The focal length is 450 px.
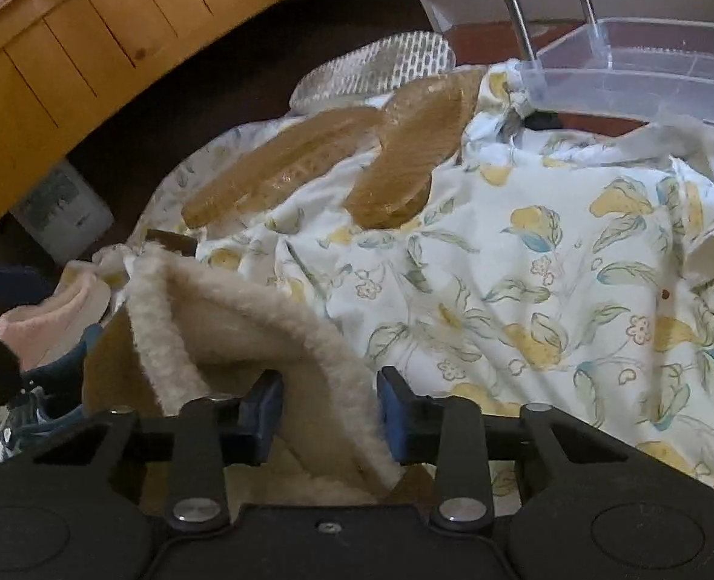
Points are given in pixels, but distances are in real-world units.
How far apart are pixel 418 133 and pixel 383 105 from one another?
9.5cm

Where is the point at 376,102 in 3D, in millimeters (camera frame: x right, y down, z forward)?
(24, -208, 476)

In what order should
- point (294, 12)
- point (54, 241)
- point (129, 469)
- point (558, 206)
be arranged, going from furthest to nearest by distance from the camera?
1. point (294, 12)
2. point (54, 241)
3. point (558, 206)
4. point (129, 469)

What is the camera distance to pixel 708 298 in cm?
17.6

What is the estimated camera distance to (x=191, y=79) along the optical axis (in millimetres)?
974

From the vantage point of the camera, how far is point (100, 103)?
1.700 feet

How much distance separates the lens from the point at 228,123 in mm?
802

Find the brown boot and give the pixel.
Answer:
[238,341]

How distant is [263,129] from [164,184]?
0.595ft

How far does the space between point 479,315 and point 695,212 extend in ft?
0.479

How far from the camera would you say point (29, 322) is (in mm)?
412

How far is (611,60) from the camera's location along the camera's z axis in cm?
34.6

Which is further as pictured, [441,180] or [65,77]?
[65,77]

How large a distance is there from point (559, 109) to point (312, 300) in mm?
228

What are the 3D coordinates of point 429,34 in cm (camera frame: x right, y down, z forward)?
(9.2, -30.9, 48.5)

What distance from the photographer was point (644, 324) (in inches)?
7.02

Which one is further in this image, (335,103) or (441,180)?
(335,103)

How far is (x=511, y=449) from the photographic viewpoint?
3.50 inches
